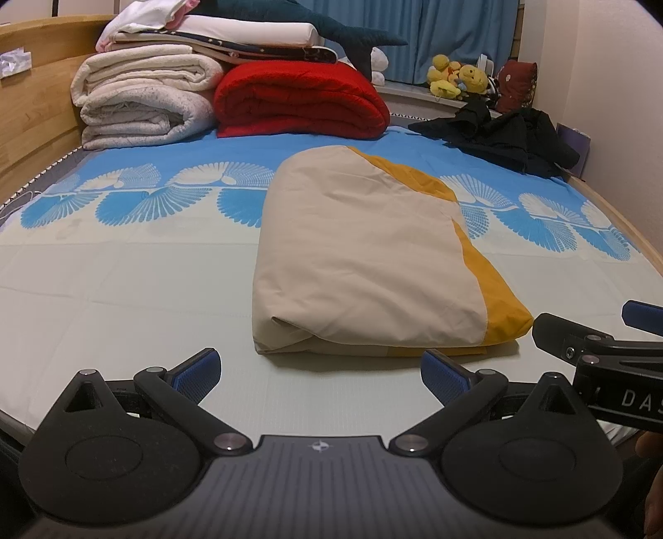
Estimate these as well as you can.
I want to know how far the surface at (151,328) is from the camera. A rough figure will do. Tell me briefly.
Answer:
Approximately 0.32 m.
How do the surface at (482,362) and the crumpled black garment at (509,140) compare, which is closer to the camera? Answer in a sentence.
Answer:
The surface at (482,362) is nearer the lens.
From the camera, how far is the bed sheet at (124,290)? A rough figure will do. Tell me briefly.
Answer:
0.36 m or so.
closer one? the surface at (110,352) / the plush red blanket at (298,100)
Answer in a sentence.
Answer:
The surface at (110,352) sits closer.
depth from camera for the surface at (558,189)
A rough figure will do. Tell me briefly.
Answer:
Looks like 0.85 m.
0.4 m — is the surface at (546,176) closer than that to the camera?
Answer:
No
